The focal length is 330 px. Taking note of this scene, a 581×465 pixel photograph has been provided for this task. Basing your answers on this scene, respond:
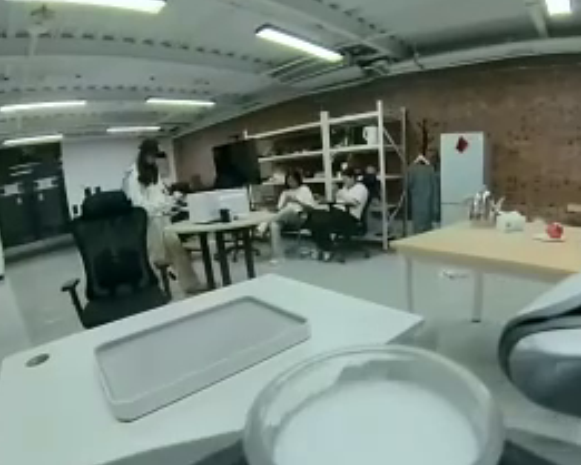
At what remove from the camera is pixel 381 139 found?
10.060ft

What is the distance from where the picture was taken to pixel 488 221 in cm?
118.7

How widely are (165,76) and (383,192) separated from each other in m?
2.905

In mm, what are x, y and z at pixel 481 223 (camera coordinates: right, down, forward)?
(760, -50, 1205)

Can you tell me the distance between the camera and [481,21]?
7.604 ft

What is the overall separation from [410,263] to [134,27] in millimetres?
2888

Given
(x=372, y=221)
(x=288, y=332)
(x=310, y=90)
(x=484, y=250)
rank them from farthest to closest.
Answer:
(x=310, y=90)
(x=372, y=221)
(x=484, y=250)
(x=288, y=332)

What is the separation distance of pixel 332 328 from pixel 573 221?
2929 mm

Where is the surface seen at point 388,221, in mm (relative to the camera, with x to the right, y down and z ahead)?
(1007, -128, 3400)

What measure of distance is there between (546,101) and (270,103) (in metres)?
3.358

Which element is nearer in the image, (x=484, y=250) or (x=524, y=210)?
(x=484, y=250)

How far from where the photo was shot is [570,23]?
1.948 m

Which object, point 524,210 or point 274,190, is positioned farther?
point 274,190

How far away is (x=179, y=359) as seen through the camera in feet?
1.407

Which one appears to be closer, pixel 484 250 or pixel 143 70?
pixel 484 250

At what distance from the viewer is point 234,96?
4.818 metres

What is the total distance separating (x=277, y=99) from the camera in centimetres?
447.0

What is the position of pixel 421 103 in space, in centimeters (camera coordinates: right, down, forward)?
(126.2, -133.7, 313.1)

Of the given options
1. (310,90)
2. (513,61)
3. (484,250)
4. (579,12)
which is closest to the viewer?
(484,250)

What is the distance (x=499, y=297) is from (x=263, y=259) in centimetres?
219.9

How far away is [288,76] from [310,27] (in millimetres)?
1037

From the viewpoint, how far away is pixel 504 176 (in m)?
2.637

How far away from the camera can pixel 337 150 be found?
3.498 m
